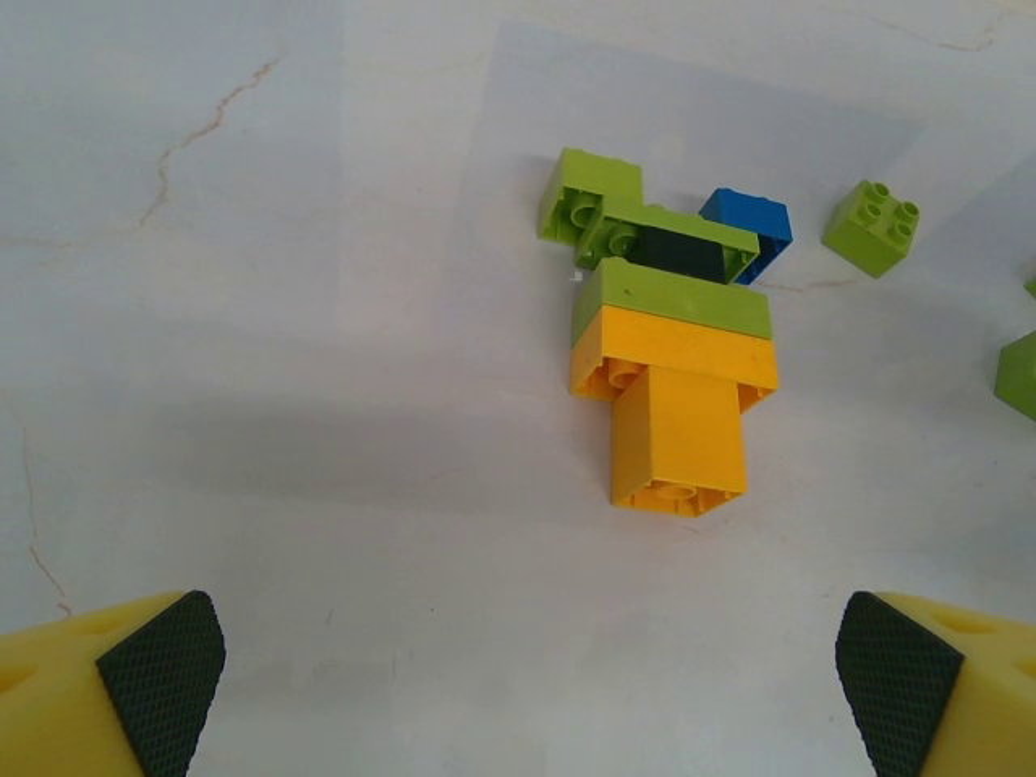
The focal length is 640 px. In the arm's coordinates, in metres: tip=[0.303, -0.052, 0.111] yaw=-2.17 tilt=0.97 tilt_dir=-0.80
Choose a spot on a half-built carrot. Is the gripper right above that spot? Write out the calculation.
Half-built carrot: pixel (674, 373)
Spot straight below the gripper: (434, 672)
Error right in the image ~ 0.066 m
Error up in the image ~ 0.086 m
Image right, in the arm's axes = (cos(yaw), sin(yaw)) = (cos(-2.17), sin(-2.17)) = (-0.564, -0.826)
Image up, in the arm's axes = (-sin(yaw), cos(yaw)) = (0.826, -0.564)
Move = error right * image right + error up * image up = 0.066 * (-0.564, -0.826) + 0.086 * (0.826, -0.564) = (0.034, -0.103) m
Goal = tip + move = (0.303, -0.052) + (0.034, -0.103) = (0.337, -0.155) m
Distance to move = sqrt(0.034**2 + (-0.103)**2) = 0.108 m
Lined up (within 0.02 m)? 0.108 >= 0.02, so no
